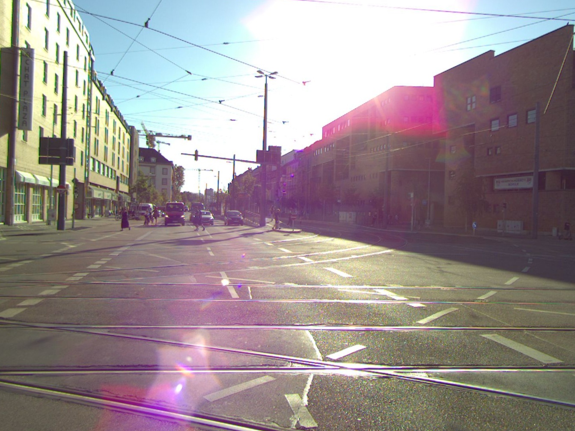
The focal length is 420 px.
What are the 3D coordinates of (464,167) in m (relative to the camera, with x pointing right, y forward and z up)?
(23.43, 56.58, 6.15)

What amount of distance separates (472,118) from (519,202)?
12641 mm

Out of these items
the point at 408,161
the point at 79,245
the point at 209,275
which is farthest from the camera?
the point at 408,161

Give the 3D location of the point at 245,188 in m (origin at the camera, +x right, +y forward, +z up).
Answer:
(-5.69, 56.17, 3.47)

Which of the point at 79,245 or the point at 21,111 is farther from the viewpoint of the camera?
the point at 21,111

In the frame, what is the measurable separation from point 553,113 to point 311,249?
3865cm

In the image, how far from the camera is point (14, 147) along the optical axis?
97.6 ft

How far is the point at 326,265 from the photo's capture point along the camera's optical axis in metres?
12.4

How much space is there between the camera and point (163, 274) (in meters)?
9.82

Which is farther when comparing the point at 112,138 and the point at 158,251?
the point at 112,138

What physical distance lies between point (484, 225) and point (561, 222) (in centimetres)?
1467

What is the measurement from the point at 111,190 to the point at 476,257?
236 ft

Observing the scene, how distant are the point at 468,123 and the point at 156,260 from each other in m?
52.2

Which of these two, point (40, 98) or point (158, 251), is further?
point (40, 98)

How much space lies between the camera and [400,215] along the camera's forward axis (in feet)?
233

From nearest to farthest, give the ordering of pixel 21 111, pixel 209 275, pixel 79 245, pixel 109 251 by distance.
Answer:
1. pixel 209 275
2. pixel 109 251
3. pixel 79 245
4. pixel 21 111

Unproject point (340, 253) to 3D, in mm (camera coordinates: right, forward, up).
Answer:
(1935, 15576, -1337)

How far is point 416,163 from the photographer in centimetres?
6732

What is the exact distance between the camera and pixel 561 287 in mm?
9701

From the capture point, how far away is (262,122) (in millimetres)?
40845

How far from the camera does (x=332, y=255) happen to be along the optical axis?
1501 centimetres

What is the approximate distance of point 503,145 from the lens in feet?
162

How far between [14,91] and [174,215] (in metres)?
16.7
